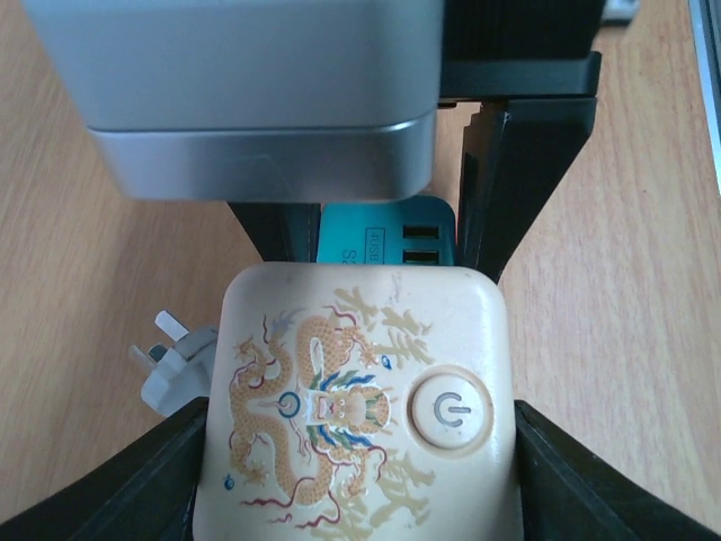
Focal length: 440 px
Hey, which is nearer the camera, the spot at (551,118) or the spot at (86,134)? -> spot at (551,118)
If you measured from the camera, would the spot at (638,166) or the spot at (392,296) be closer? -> spot at (392,296)
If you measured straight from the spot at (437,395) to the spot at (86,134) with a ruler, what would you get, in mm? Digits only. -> 219
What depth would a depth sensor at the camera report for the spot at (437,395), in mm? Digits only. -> 77
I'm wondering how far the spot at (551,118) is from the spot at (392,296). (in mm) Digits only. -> 47
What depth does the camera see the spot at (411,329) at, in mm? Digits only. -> 82
